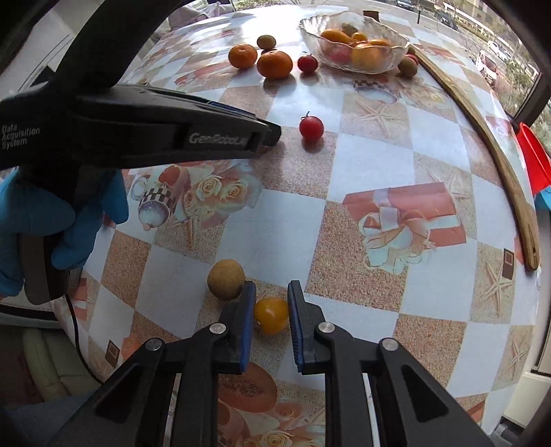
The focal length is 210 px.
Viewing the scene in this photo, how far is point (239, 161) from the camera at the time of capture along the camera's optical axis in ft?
0.544

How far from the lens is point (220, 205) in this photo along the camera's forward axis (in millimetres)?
158

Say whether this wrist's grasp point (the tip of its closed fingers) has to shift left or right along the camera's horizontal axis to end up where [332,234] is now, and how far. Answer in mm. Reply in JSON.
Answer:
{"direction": "right", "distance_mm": 40}

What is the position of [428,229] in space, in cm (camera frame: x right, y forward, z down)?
(11.3, 12.0, -0.4)

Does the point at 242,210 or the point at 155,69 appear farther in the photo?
the point at 155,69

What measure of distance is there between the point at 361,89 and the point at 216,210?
186mm

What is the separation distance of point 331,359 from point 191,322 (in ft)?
0.368

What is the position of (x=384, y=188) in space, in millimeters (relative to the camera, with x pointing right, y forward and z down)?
(82, 135, -33)

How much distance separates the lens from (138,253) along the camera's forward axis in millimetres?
166

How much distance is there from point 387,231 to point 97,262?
0.278 m

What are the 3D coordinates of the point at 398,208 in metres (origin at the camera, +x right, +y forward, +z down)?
(0.091, 0.129, -0.018)

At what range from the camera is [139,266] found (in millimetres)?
162

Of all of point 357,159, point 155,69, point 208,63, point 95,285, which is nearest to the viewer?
point 357,159

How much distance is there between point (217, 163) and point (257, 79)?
122mm

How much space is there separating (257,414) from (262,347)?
0.180 feet

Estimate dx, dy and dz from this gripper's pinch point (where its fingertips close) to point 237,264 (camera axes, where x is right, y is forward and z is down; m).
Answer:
(-0.023, 0.007, -0.017)

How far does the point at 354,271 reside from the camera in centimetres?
12.6

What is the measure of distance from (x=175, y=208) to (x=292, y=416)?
0.187 meters

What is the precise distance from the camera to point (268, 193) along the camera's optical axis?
15.2 centimetres

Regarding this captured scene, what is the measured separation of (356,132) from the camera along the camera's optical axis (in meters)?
0.151

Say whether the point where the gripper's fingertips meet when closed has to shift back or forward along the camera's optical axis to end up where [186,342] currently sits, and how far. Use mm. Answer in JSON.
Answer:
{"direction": "back", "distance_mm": 57}

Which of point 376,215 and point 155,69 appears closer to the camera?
point 376,215

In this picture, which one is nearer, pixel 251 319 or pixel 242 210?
pixel 251 319

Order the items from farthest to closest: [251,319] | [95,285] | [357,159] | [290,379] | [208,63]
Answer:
[208,63]
[95,285]
[357,159]
[290,379]
[251,319]

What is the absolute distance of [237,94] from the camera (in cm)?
19.3

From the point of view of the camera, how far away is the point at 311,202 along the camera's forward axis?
143mm

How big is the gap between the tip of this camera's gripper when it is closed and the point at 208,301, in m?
0.048
